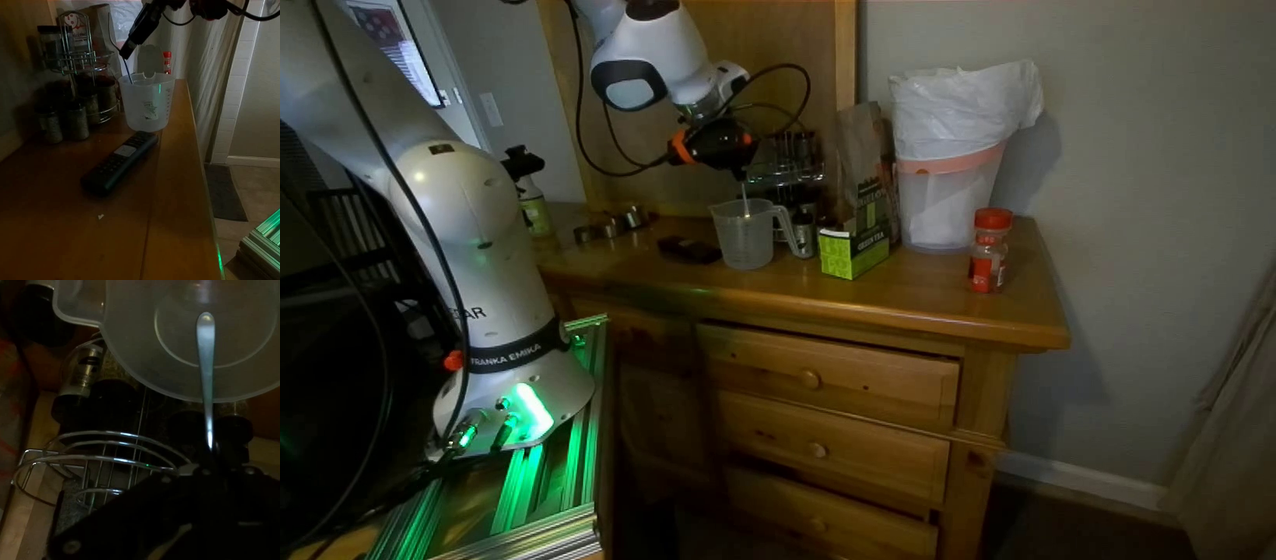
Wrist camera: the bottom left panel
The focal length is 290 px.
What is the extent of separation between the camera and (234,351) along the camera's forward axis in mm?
188

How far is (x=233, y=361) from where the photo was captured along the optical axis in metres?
0.189

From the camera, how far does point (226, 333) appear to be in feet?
0.606

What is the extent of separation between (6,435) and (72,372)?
0.345 ft

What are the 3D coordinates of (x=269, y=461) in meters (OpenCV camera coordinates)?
(0.206, 0.066, 0.438)

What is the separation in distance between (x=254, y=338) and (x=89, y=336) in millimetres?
198

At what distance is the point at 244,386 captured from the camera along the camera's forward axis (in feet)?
0.592

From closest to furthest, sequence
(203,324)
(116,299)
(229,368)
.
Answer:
(203,324)
(116,299)
(229,368)

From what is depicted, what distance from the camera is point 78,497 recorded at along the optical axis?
294mm

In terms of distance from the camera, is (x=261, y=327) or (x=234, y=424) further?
(x=234, y=424)

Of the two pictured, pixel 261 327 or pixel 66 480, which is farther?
pixel 66 480

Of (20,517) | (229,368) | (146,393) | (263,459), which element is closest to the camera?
(229,368)

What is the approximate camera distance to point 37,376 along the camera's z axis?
406mm

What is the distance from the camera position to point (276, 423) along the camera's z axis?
1.384ft

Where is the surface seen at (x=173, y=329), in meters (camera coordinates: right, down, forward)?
(0.022, -0.060, 0.189)

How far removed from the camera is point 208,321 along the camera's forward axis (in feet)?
0.455

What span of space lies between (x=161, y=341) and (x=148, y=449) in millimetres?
93

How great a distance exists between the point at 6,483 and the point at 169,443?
18.5 centimetres

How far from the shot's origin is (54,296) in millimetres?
168

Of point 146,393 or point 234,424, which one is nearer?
point 146,393

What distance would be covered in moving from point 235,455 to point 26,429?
31.2cm

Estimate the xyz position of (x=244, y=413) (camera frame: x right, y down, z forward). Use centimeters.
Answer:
(11.5, -0.7, 30.5)

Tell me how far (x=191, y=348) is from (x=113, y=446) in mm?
110
